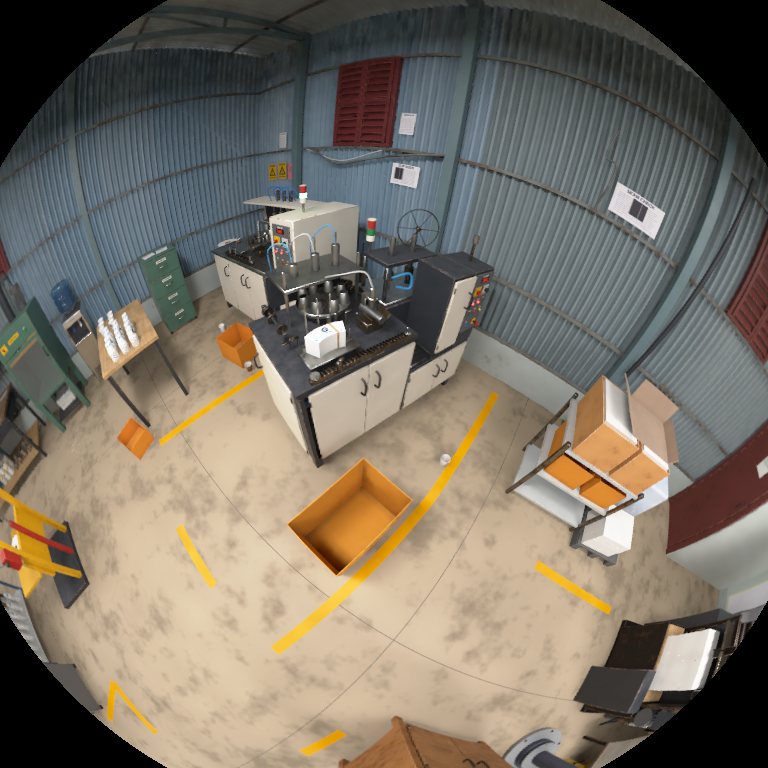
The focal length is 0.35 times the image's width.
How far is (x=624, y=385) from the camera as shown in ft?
5.736

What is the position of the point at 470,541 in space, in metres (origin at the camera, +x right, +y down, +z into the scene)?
(0.613, 1.116, 1.587)

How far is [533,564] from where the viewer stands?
1.450 meters

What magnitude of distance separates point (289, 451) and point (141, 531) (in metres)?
1.500

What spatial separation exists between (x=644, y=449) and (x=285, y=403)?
2100mm

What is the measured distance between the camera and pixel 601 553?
4.433ft

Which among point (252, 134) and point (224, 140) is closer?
point (224, 140)

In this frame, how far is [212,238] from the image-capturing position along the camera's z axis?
113.41 inches

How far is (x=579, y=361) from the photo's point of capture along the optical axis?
6.486 feet

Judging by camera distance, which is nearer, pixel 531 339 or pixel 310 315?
pixel 310 315

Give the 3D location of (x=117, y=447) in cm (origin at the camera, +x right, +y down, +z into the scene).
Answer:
(-258.1, 61.5, 159.1)

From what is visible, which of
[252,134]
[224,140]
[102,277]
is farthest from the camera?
[252,134]

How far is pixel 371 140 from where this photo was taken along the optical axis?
172.1 centimetres

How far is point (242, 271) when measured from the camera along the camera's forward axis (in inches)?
88.19

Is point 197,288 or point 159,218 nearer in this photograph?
point 159,218

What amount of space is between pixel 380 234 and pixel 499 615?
11.367ft

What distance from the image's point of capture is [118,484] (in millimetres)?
1385

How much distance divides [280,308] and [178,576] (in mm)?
2462

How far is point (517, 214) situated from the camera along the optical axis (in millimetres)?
1623

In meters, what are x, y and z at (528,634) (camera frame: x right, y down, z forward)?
(1.025, 1.778, 1.076)

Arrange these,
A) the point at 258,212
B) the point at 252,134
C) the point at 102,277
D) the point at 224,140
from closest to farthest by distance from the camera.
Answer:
1. the point at 102,277
2. the point at 224,140
3. the point at 252,134
4. the point at 258,212

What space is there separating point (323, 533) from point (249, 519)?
1.769 ft

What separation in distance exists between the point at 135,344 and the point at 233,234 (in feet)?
8.422
